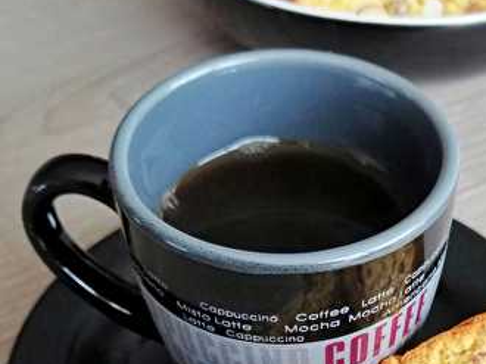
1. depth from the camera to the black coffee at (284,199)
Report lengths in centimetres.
about 28.1 centimetres
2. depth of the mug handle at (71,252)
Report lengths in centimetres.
about 27.6 centimetres
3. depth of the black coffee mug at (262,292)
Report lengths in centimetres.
about 24.3 centimetres
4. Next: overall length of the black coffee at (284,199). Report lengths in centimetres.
about 4.7 centimetres
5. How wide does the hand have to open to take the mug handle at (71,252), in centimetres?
about 1.8 centimetres
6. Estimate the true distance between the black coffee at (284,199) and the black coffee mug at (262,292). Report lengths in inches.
about 1.7 inches
